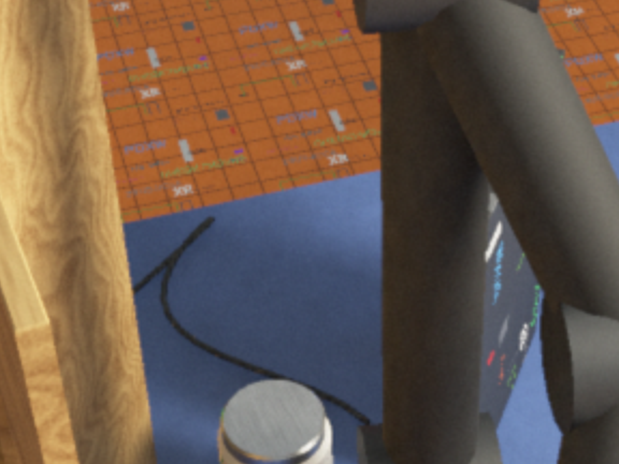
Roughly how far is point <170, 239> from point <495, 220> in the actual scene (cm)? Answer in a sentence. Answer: From point <170, 239> to point <495, 220> it is 45.6 cm.
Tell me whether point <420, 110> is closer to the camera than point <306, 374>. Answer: yes
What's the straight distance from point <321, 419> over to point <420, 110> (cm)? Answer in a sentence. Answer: The estimated distance from point <420, 110> to point <321, 419> is 35.9 cm.
